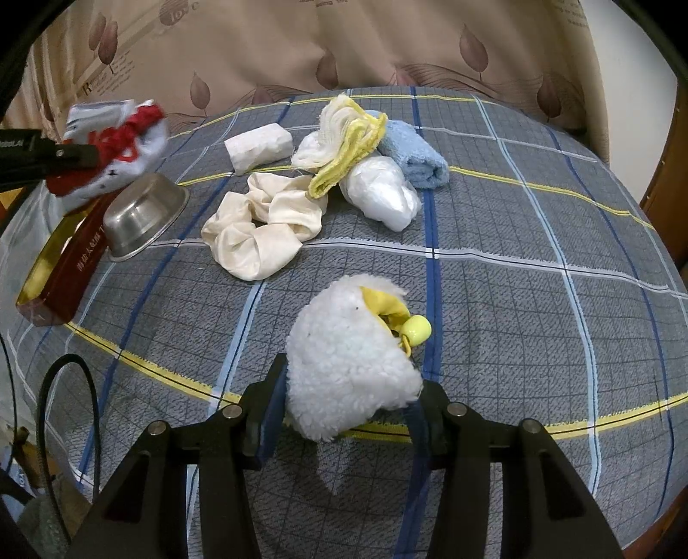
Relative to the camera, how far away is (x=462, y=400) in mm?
107

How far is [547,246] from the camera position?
15.3cm

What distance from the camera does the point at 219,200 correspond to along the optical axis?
0.233 metres

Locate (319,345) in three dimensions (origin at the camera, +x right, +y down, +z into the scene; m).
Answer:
(-0.008, 0.018, 0.088)

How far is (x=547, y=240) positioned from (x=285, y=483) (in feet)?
0.759

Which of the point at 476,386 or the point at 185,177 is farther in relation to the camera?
the point at 185,177

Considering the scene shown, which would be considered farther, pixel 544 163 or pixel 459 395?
pixel 544 163

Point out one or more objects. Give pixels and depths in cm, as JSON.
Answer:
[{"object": "fluffy pouch", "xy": [348, 357], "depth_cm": 8.3}]

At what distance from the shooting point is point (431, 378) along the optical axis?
11.6 centimetres

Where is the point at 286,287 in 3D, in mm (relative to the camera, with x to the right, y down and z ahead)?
(-34, -2, 157)

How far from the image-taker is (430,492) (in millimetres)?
85

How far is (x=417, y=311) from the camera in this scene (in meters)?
0.137

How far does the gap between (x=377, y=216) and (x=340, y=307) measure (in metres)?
0.094

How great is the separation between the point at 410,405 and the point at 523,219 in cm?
18.0

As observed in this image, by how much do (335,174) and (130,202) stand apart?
0.220m

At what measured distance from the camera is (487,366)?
0.114 metres

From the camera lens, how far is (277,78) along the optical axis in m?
0.363

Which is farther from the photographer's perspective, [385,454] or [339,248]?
[339,248]
